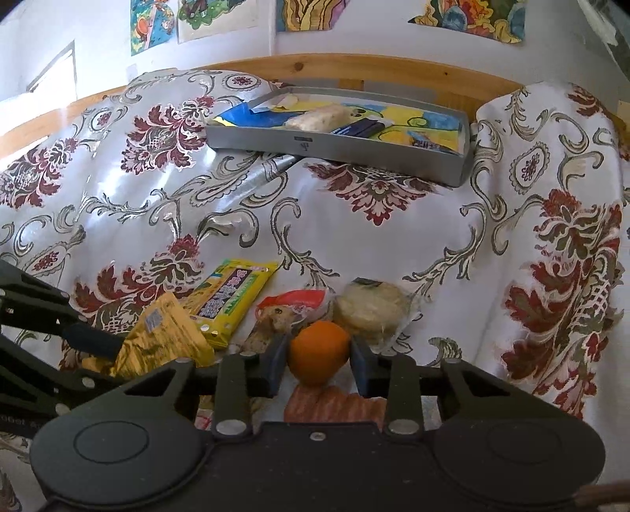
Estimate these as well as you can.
Operator: From the camera's point of view, is pixel (122, 370) or the grey tray at (339, 143) farther away?
Robot: the grey tray at (339, 143)
Operator: Let me know the depth of the floral cloth at (354, 236). Use centimetres.
Robot: 26.4 centimeters
Operator: the camera and the yellow wafer pack at (232, 299) less than 30 centimeters apart? Return a boolean.
Robot: true
